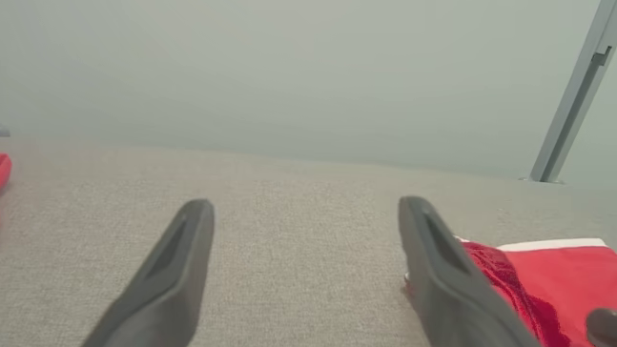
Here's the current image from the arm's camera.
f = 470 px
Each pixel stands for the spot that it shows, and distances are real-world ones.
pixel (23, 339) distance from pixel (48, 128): 0.60 m
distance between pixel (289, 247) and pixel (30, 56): 0.58 m
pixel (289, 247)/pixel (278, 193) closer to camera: pixel (289, 247)
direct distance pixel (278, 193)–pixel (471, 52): 0.51 m
